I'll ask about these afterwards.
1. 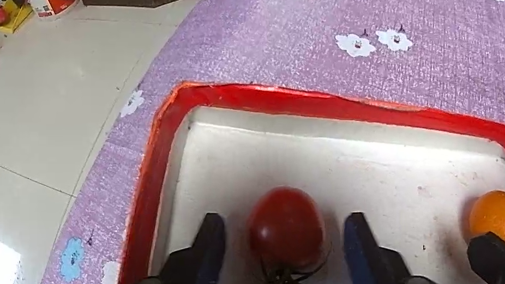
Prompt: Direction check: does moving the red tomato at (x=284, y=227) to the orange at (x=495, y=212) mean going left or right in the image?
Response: Right

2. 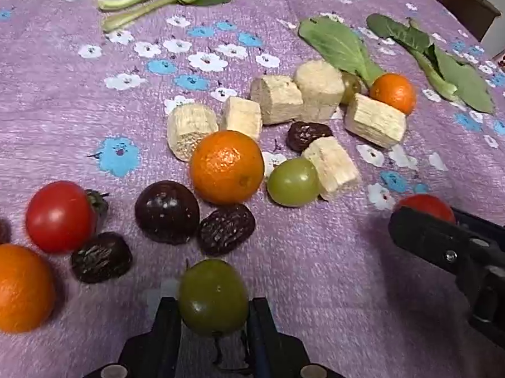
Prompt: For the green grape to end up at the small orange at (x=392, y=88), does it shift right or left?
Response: Right

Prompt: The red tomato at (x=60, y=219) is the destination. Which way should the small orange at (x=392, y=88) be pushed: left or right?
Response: Left

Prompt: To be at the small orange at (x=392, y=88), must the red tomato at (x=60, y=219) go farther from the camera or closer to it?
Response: Farther

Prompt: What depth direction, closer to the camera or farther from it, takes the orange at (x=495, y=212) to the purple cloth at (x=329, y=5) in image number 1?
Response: Farther

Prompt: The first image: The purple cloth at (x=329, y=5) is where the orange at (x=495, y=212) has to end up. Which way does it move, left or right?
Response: Left

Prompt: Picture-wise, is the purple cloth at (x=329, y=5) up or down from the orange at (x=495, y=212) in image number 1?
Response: Up

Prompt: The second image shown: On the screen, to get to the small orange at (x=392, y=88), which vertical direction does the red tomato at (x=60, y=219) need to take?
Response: Up

